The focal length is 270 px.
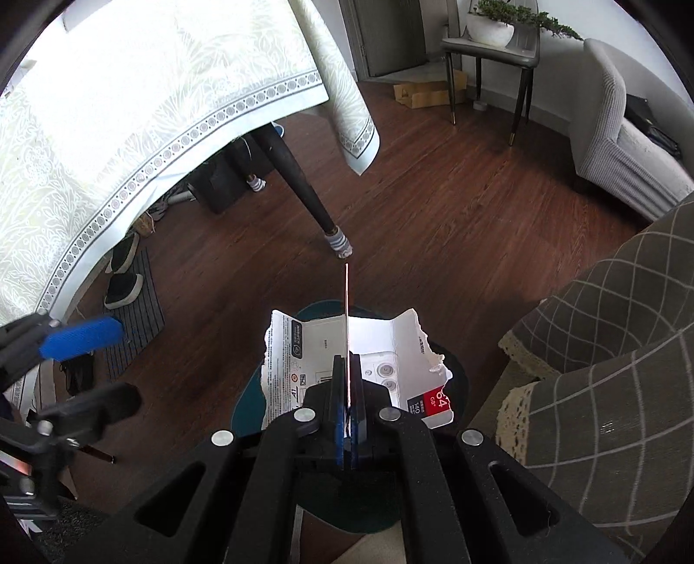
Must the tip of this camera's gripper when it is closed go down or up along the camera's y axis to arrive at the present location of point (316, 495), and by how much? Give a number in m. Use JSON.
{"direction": "down", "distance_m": 0.165}

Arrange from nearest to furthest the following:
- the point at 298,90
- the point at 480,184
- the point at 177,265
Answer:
1. the point at 298,90
2. the point at 480,184
3. the point at 177,265

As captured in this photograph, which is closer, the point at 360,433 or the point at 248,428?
the point at 360,433

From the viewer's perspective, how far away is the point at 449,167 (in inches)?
32.68

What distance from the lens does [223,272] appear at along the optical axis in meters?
0.780

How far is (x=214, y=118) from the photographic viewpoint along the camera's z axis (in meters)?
0.247

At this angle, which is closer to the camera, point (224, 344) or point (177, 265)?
point (224, 344)

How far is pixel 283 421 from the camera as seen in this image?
2.95 inches

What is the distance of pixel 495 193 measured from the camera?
730 millimetres

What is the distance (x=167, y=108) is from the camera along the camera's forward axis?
0.640 feet

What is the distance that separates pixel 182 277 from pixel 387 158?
0.875 meters

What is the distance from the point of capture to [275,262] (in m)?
0.752

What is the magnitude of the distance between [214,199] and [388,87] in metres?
1.406

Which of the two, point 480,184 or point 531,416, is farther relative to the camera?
point 480,184

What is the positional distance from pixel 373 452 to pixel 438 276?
1.987 ft

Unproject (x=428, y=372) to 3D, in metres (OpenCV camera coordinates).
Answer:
(0.041, 0.040, 0.125)

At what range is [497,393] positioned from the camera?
0.454 meters

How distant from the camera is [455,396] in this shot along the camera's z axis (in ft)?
0.776

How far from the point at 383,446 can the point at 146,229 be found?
144.7 centimetres

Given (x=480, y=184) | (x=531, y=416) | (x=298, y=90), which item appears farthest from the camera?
(x=480, y=184)

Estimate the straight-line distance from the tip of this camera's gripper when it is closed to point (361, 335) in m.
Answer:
0.022

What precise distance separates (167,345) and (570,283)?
96.8cm

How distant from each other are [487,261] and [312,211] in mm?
451

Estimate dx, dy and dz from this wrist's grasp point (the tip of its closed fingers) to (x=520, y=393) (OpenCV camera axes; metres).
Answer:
(0.140, 0.045, 0.041)

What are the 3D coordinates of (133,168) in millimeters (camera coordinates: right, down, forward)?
(-239, -140, 203)

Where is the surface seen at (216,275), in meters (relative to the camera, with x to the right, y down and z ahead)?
(-0.415, -0.054, 0.780)

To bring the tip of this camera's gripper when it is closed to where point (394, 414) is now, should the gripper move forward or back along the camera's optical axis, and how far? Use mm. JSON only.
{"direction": "back", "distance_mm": 51}
